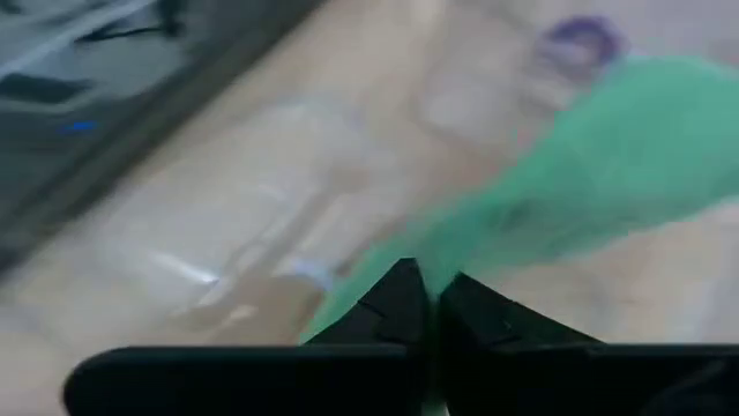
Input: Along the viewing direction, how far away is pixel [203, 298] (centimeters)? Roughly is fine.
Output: Depth: 15 cm.
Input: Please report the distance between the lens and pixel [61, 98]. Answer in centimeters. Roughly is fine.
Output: Depth: 16 cm.
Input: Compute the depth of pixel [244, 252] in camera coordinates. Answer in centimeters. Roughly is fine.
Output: 16 cm from the camera.
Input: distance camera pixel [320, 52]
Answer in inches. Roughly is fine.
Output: About 8 in from the camera.
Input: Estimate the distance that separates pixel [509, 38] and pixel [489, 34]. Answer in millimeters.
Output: Best guess: 13 mm.
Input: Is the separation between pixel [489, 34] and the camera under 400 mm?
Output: Yes
